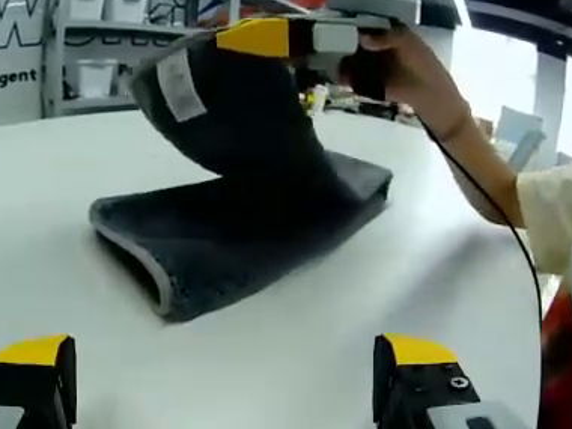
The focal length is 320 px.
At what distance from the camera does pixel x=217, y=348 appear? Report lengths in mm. 165 mm
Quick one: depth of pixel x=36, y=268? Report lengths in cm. 18 cm
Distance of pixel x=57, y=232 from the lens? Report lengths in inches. 9 in
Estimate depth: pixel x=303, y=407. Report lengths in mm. 138 mm
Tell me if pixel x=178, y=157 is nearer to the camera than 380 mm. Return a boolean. false
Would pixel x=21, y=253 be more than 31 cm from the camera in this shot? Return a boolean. false
